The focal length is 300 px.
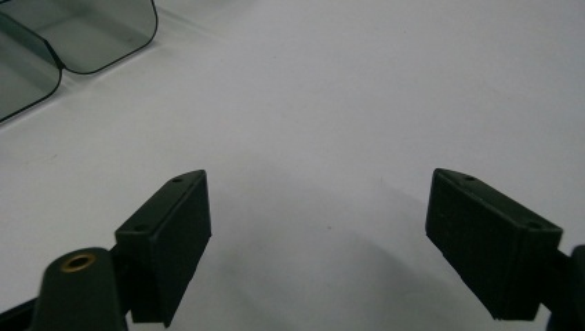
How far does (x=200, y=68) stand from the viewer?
0.17m

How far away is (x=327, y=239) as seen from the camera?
11.7 cm

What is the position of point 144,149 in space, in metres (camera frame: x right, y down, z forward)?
(-0.067, -0.007, 0.136)

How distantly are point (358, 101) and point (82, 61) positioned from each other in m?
0.15

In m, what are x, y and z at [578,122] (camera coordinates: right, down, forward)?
(0.162, -0.024, 0.169)

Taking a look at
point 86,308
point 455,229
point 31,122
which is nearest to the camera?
point 86,308

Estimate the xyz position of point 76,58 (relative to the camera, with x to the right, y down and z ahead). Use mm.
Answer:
(-120, -60, 166)

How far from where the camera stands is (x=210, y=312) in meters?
0.10

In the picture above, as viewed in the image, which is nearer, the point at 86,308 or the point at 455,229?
the point at 86,308

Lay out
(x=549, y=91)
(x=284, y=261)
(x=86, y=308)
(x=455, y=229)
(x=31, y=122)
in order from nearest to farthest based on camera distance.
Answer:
(x=86, y=308) < (x=455, y=229) < (x=284, y=261) < (x=31, y=122) < (x=549, y=91)

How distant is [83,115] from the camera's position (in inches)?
5.76

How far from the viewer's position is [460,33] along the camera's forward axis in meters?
0.22

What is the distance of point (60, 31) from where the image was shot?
183 mm

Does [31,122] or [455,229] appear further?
[31,122]

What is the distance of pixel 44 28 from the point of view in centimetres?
18.1

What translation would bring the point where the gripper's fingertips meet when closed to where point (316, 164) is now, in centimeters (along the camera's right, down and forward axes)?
(0.2, -0.7, 2.6)

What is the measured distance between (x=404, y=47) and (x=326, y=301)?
173 mm

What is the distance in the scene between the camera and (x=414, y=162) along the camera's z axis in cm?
14.3

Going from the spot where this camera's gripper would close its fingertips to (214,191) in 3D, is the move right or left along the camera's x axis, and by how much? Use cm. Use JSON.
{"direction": "left", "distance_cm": 4.1}

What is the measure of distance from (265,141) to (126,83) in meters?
0.09

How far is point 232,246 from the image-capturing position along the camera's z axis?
0.11 meters

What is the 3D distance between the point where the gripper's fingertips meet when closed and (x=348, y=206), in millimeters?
23

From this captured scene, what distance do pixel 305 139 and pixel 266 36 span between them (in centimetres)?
9.3

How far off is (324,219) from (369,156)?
41mm

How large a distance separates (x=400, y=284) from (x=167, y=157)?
0.11 metres

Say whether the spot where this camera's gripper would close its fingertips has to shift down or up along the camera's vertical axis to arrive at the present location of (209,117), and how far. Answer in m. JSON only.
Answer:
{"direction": "up", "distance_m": 0.030}
